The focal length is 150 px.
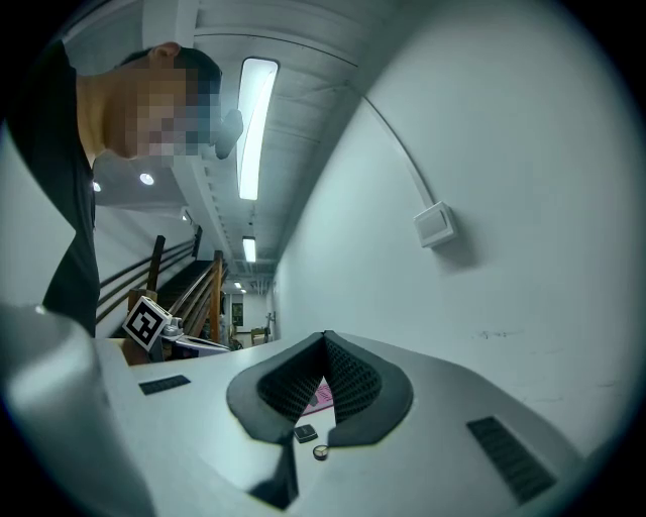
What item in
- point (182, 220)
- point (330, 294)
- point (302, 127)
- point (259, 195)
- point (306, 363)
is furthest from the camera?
point (182, 220)

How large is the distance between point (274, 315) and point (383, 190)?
12.125ft

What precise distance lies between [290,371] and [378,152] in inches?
28.25

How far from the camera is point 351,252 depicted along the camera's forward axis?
70.6 cm

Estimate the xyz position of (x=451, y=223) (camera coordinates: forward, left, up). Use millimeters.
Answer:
(273, -283, 75)

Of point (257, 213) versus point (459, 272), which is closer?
point (459, 272)

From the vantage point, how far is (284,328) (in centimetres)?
238.1

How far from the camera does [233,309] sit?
155.45 inches

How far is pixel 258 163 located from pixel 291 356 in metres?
1.30

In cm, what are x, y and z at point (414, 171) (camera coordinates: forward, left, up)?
(38.2, -27.6, 26.1)

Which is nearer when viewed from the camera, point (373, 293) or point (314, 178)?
point (373, 293)

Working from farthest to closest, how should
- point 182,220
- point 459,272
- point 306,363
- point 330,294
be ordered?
point 182,220
point 330,294
point 459,272
point 306,363

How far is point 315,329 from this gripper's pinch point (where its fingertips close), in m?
1.11

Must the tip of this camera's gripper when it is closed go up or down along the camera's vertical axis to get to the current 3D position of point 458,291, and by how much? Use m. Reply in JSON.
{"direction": "down", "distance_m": 0.023}

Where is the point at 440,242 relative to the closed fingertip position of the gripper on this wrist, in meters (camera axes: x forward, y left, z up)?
(0.205, -0.289, 0.089)

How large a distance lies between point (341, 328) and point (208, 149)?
1.86m

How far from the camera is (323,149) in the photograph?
3.630ft

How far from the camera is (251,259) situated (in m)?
3.00

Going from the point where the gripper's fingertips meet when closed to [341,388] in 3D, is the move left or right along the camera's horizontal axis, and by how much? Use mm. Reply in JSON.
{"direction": "right", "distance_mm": 19}

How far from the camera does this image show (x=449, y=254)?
0.997 feet

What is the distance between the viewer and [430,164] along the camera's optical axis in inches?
13.22

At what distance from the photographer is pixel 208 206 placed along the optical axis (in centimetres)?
158.2

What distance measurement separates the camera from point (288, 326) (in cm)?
208.3

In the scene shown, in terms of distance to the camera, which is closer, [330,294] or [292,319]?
[330,294]

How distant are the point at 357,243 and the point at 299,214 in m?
1.22

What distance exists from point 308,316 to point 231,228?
84.23 inches

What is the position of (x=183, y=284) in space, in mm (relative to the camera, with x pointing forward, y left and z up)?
(2722, 3159, -596)
